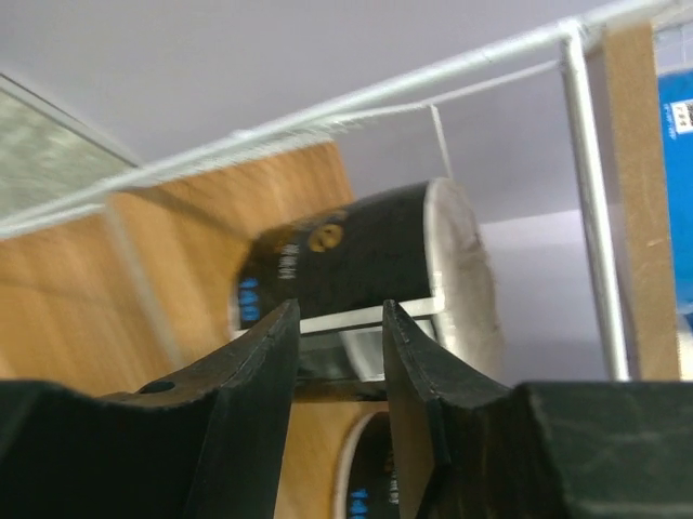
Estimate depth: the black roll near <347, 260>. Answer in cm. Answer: Roughly 17.5 cm.
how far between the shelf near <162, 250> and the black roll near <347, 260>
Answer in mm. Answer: Roughly 76 mm.
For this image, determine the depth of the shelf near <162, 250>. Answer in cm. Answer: Roughly 17.5 cm.
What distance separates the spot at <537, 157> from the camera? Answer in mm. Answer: Roughly 371 mm.
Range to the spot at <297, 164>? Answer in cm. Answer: Roughly 26.9 cm.
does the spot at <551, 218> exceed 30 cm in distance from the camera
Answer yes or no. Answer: Yes.
